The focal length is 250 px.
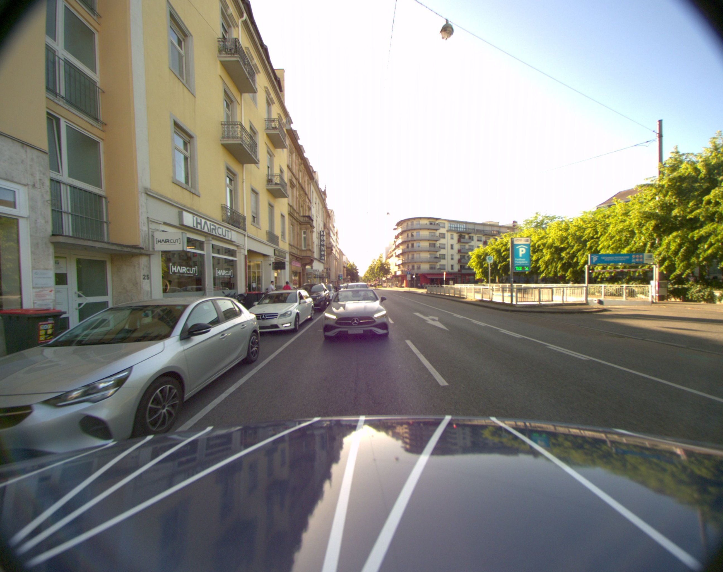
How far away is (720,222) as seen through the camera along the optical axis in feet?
40.1

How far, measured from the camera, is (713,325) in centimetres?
838

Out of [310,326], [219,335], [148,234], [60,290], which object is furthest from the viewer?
[310,326]

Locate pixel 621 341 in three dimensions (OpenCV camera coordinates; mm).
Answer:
(7521, 1535, 7391)

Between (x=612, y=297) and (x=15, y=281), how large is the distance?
26.0 metres

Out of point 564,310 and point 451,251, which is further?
point 451,251

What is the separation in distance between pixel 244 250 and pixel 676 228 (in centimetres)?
2391

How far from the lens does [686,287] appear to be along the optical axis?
14809 mm

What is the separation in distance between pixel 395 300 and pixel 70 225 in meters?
19.3

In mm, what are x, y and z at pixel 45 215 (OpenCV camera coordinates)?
(-6744, -1555, 5384)

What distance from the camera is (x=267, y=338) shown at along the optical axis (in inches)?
327

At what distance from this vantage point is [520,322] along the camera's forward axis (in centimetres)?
1032

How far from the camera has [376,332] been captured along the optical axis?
6429mm

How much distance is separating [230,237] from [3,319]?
8.64 metres

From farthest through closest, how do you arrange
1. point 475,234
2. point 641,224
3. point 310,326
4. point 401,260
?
point 475,234 → point 401,260 → point 641,224 → point 310,326

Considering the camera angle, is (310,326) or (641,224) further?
(641,224)

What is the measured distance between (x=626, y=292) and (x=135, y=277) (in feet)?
93.5

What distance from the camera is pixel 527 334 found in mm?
7997

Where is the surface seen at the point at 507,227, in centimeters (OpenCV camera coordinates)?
(4468, -1894, 7824)

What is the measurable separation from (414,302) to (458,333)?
12.1 metres

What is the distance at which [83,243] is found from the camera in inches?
278

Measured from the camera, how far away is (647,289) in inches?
669

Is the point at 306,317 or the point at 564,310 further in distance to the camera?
the point at 564,310
